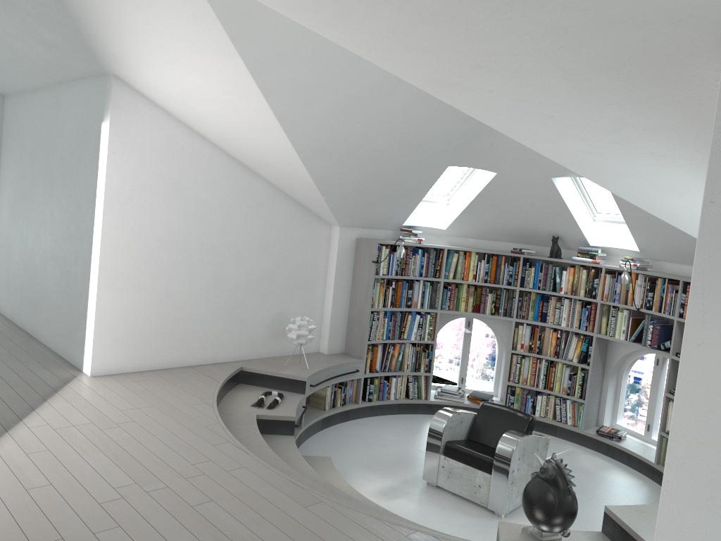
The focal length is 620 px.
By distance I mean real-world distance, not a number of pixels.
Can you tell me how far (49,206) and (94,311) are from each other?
62.6 inches

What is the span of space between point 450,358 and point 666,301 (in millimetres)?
17957

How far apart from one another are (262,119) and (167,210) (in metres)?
1.50

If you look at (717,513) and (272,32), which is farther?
(272,32)

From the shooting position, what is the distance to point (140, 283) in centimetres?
566

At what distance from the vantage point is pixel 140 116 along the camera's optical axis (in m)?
5.47

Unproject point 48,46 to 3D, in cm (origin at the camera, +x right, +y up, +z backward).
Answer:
(-264, 173, -529)

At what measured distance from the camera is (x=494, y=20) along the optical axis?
2.66 metres

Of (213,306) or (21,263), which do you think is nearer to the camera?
(213,306)

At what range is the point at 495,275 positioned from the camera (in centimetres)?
757

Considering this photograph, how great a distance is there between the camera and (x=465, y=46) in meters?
2.91

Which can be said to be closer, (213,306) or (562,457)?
(213,306)

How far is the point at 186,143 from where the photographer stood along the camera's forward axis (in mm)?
5801

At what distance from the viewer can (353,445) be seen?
6.34 metres

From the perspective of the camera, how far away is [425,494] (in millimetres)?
5398

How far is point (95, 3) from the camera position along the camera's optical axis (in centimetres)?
411

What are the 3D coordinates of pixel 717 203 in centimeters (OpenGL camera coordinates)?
(128, 17, -223)

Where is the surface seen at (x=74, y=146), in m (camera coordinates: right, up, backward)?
(-2.70, 0.99, -5.88)

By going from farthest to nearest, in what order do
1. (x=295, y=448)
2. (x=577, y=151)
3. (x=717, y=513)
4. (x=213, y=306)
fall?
(x=213, y=306) > (x=295, y=448) > (x=577, y=151) > (x=717, y=513)

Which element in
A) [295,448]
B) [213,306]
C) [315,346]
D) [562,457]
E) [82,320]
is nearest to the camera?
[295,448]

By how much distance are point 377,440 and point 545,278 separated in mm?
2716

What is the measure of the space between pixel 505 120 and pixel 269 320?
13.2ft

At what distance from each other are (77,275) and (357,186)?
2761mm
